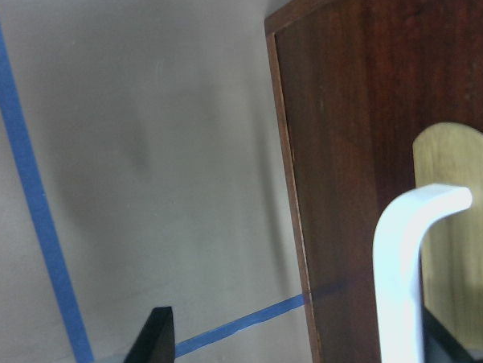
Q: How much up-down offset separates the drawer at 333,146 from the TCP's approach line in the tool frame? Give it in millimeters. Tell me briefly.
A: About 69 mm up.
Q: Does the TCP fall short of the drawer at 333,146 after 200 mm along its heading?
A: no
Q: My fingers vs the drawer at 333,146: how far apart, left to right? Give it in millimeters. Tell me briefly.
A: Should be 33 mm right.
